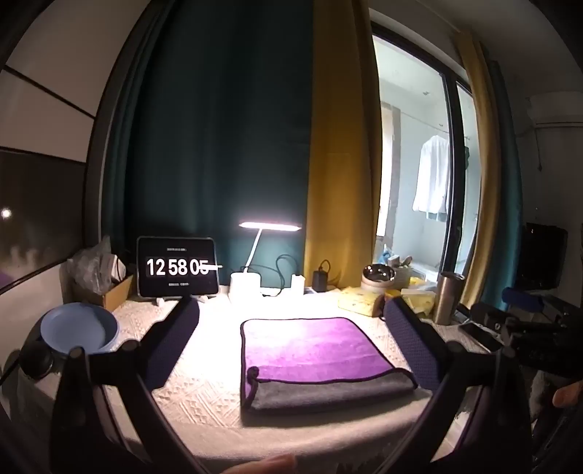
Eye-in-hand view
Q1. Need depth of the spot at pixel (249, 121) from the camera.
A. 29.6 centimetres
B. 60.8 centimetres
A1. B

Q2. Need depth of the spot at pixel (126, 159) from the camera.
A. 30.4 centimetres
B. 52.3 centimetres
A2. B

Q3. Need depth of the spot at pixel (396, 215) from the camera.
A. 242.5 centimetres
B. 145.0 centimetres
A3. A

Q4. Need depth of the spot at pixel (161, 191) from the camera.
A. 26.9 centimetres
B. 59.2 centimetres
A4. B

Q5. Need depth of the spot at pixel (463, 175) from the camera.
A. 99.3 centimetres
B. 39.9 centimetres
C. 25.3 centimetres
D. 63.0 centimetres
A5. A

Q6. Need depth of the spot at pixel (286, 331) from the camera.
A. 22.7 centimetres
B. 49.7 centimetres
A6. B

